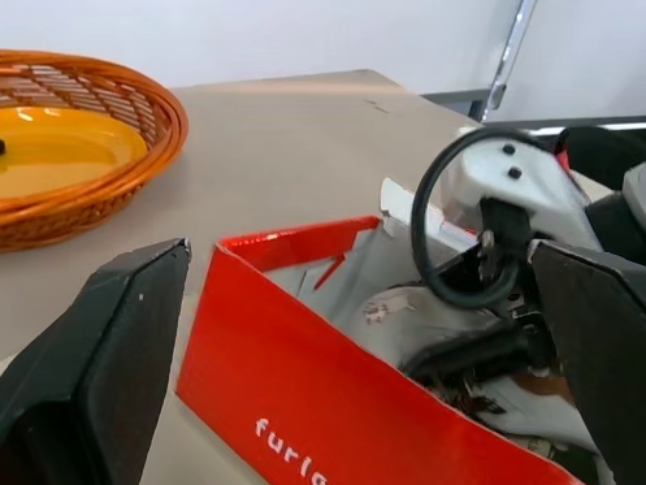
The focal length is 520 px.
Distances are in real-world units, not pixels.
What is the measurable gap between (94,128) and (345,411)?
379 millimetres

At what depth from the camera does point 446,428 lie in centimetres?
17.3

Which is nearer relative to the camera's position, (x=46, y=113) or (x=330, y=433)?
(x=330, y=433)

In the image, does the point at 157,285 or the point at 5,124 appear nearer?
the point at 157,285

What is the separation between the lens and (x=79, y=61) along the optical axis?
0.475 metres

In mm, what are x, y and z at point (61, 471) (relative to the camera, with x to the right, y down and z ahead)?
(-32, 28, 62)

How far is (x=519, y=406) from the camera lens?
0.758 feet

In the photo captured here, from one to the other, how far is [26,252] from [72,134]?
0.475 ft

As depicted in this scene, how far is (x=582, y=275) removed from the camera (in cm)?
8.6

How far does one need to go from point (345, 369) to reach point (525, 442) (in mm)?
104

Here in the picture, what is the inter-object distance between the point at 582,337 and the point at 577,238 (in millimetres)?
137

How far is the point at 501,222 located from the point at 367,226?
0.290ft

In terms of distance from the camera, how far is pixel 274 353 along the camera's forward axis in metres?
0.208

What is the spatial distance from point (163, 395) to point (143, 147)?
385mm

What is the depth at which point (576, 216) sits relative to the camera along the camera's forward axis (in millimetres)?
206

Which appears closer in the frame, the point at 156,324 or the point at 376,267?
the point at 156,324

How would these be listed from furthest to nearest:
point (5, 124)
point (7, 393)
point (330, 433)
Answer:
point (5, 124) > point (330, 433) > point (7, 393)

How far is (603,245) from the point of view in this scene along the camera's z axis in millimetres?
210

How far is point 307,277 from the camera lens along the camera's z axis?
267 mm

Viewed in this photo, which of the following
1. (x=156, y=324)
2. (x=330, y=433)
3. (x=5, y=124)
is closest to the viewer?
(x=156, y=324)

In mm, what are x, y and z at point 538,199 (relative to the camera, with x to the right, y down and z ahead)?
(86, -17, 204)

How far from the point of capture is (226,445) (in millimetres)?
257

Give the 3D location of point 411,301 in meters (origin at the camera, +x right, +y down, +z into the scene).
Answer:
(0.041, 0.028, 0.243)
